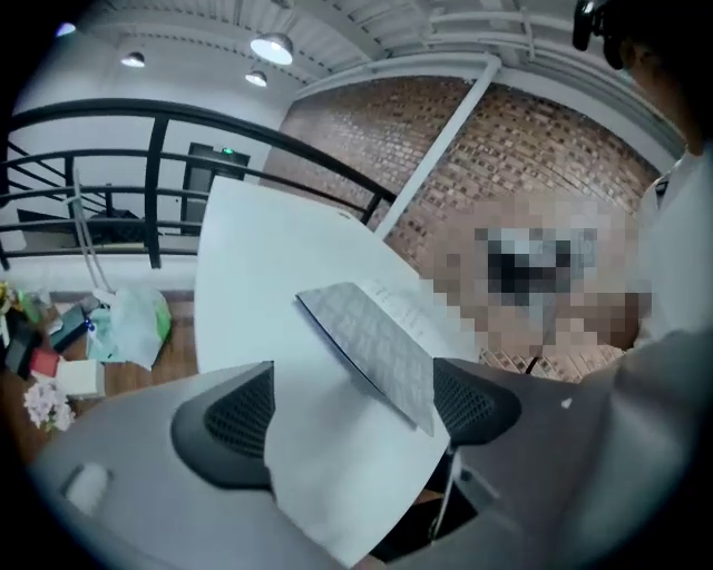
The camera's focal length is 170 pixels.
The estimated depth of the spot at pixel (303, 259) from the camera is 31 centimeters.
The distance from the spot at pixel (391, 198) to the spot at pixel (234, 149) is 573 centimeters.
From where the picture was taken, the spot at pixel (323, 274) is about 31 centimeters away.
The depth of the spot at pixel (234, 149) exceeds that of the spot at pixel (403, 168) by 235 centimeters.
